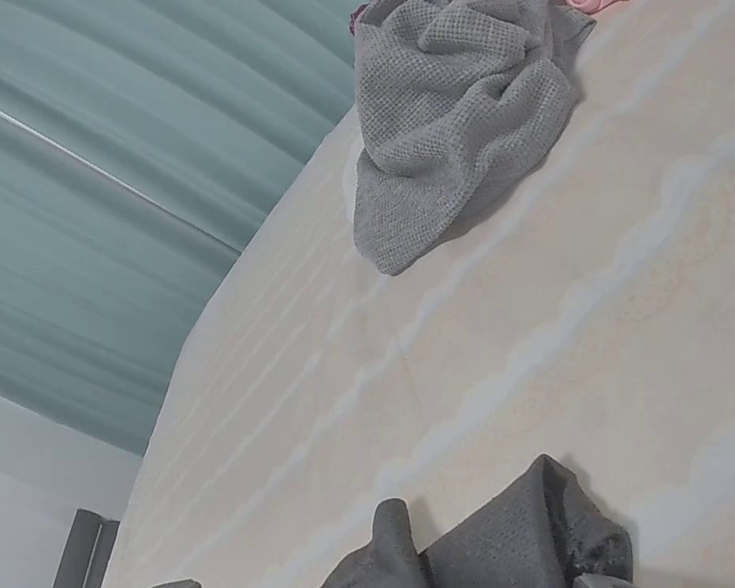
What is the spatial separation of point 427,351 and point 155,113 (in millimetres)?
1504

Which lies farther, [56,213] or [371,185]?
[56,213]

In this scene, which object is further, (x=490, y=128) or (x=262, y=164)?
(x=262, y=164)

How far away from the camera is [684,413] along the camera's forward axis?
0.298 feet

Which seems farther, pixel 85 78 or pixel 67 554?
pixel 67 554

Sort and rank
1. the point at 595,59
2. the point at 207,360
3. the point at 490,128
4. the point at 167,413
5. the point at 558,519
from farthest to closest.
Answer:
the point at 167,413 → the point at 207,360 → the point at 595,59 → the point at 490,128 → the point at 558,519

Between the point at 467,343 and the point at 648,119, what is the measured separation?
13.7 centimetres

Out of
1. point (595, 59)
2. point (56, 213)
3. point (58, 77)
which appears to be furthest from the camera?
point (56, 213)

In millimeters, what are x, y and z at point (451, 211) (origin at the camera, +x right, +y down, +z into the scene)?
(45, -45, 222)

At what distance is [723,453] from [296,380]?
296 millimetres

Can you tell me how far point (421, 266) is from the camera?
0.835ft

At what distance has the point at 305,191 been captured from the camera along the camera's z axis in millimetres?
872

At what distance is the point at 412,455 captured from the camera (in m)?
0.169

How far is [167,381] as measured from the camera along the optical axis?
1974 mm

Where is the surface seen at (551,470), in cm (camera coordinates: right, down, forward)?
(5.5, 5.0, 10.6)

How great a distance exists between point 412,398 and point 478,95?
15.7 cm

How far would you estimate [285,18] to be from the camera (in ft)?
3.959

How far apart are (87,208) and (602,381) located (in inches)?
72.51

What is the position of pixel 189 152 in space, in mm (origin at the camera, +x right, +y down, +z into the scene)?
(-626, -521, 1399)

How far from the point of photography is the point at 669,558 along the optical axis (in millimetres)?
72

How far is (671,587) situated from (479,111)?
0.210 metres

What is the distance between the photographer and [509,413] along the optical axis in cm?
14.1

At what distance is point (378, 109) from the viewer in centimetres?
25.3
